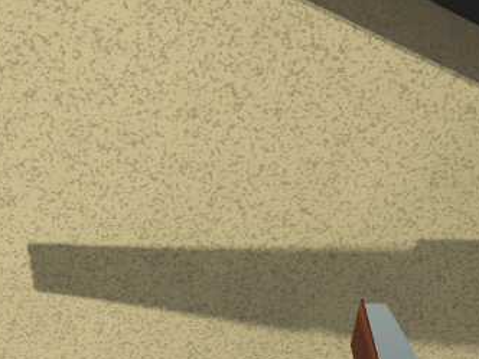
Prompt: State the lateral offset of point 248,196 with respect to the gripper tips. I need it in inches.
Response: 0.8in to the right.

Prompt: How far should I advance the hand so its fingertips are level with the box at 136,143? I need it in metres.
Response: Around 0.020m.

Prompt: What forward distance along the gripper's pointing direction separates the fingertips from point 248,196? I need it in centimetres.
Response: Around 2.0cm.

